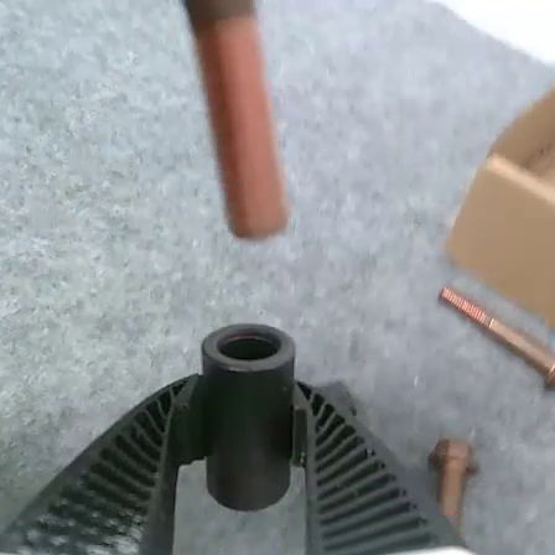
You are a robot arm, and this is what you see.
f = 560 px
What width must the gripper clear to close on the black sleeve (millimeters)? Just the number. 18
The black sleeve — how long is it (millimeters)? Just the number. 42
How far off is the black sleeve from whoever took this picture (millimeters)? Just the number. 117
